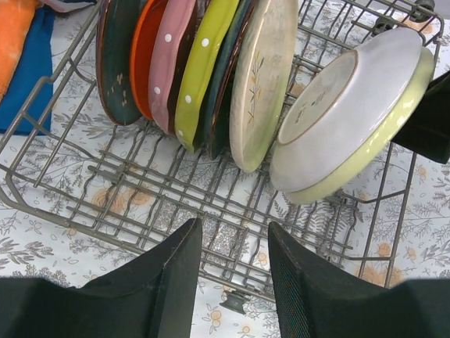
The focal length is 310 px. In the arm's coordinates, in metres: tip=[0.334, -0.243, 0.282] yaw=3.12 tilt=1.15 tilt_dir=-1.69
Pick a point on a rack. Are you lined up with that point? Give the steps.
Rack: at (124, 191)
Spot straight below the gripper: (191, 255)
Gap right in the picture ~ -0.090 m
Gap up in the picture ~ 0.079 m
Picture right, in the arm's axes = (cos(yaw), sin(yaw)) = (cos(3.12), sin(3.12)) = (-1.000, 0.022)
Picture up, in the arm's axes = (-sin(yaw), cos(yaw)) = (-0.022, -1.000)
Move = gap right * picture right + gap up * picture up = -0.090 * (-1.000, 0.022) + 0.079 * (-0.022, -1.000) = (0.088, -0.081) m
Target = tip + move = (0.334, -0.243) + (0.088, -0.081) = (0.422, -0.324) m
Length of the move = sqrt(0.088**2 + (-0.081)**2) = 0.120 m
Lined up (within 0.02 m)? 0.120 >= 0.02, so no
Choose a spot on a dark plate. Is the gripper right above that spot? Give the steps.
Dark plate: at (216, 106)
Spot straight below the gripper: (191, 255)
Gap right in the picture ~ 0.002 m
Gap up in the picture ~ 0.114 m
Picture right, in the arm's axes = (cos(yaw), sin(yaw)) = (cos(3.12), sin(3.12)) = (-1.000, 0.022)
Picture up, in the arm's axes = (-sin(yaw), cos(yaw)) = (-0.022, -1.000)
Move = gap right * picture right + gap up * picture up = 0.002 * (-1.000, 0.022) + 0.114 * (-0.022, -1.000) = (-0.005, -0.114) m
Target = tip + move = (0.334, -0.243) + (-0.005, -0.114) = (0.329, -0.357) m
Length of the move = sqrt((-0.005)**2 + (-0.114)**2) = 0.114 m
Lined up (within 0.02 m)? 0.114 >= 0.02, so no
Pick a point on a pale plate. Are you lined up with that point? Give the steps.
Pale plate: at (268, 44)
Spot straight below the gripper: (191, 255)
Gap right in the picture ~ 0.057 m
Gap up in the picture ~ 0.202 m
Picture right, in the arm's axes = (cos(yaw), sin(yaw)) = (cos(3.12), sin(3.12)) = (-1.000, 0.022)
Picture up, in the arm's axes = (-sin(yaw), cos(yaw)) = (-0.022, -1.000)
Move = gap right * picture right + gap up * picture up = 0.057 * (-1.000, 0.022) + 0.202 * (-0.022, -1.000) = (-0.061, -0.201) m
Target = tip + move = (0.334, -0.243) + (-0.061, -0.201) = (0.273, -0.444) m
Length of the move = sqrt((-0.061)**2 + (-0.201)**2) = 0.210 m
Lined up (within 0.02 m)? 0.210 >= 0.02, so no
